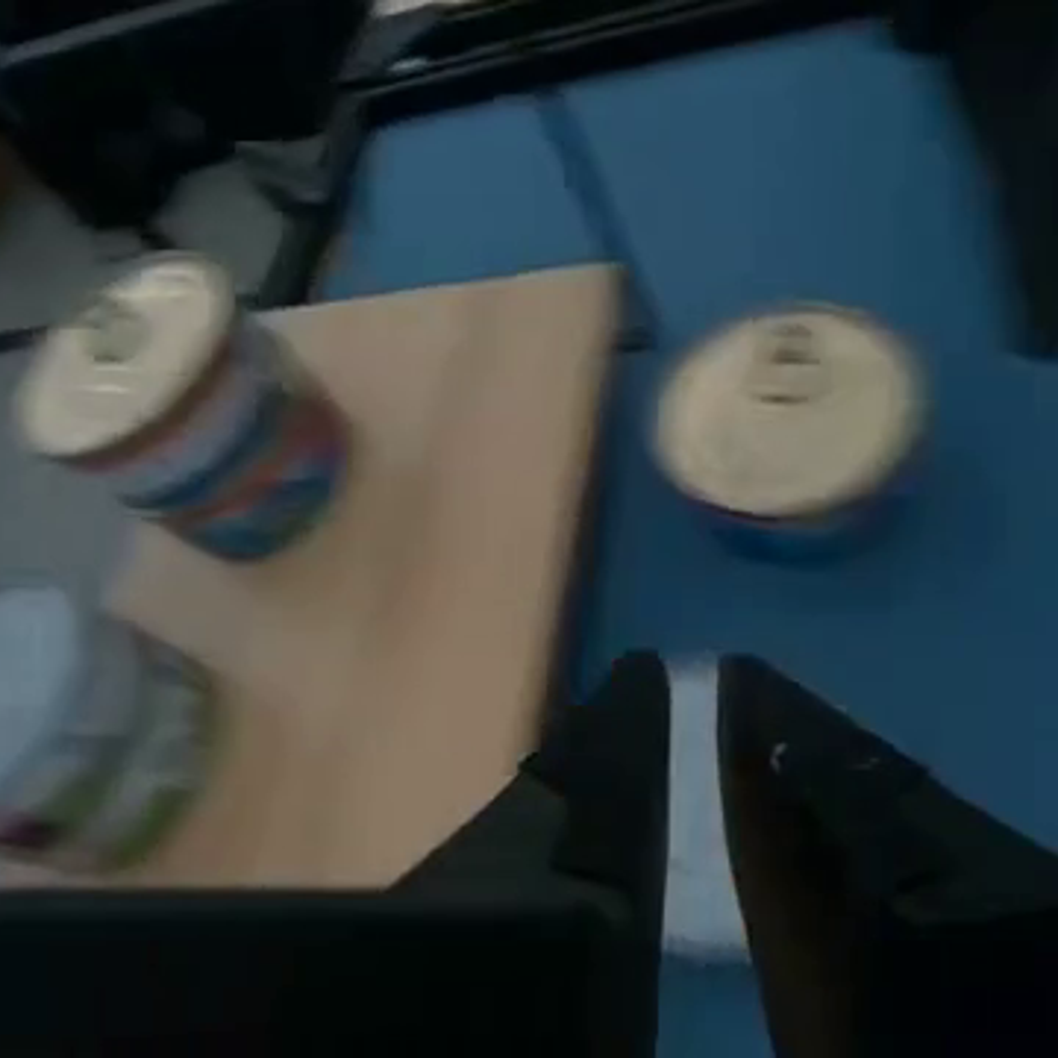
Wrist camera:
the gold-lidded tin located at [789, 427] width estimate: 8.7cm
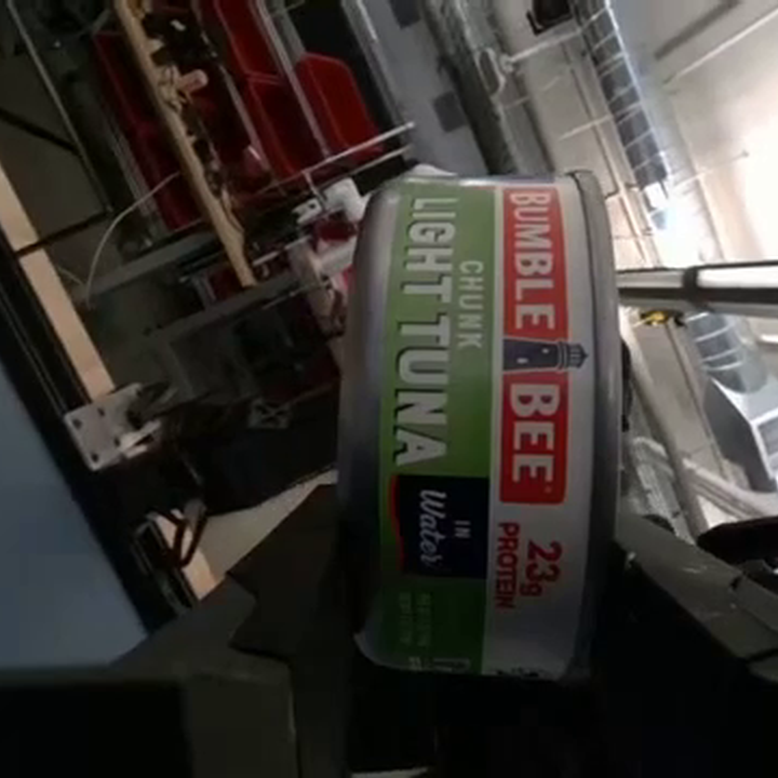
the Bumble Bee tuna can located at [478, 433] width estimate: 3.4cm
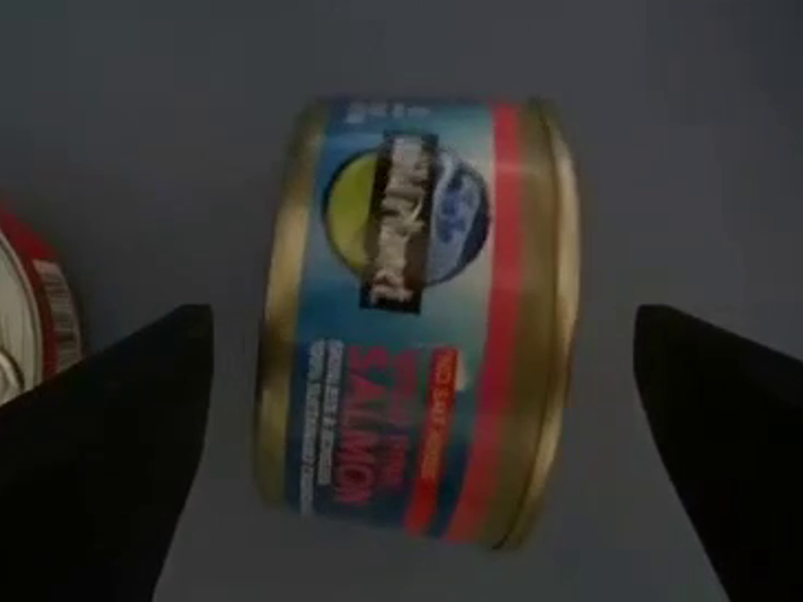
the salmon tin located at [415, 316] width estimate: 4.4cm
